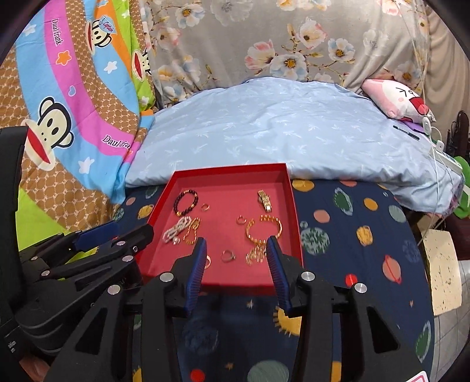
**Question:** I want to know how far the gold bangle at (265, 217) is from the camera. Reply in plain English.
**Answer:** Somewhere near 31.2cm.

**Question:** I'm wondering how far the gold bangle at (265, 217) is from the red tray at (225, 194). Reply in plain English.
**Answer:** About 10.5cm, straight-line.

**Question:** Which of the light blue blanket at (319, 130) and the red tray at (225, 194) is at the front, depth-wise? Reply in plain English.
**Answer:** It looks like the red tray is nearer.

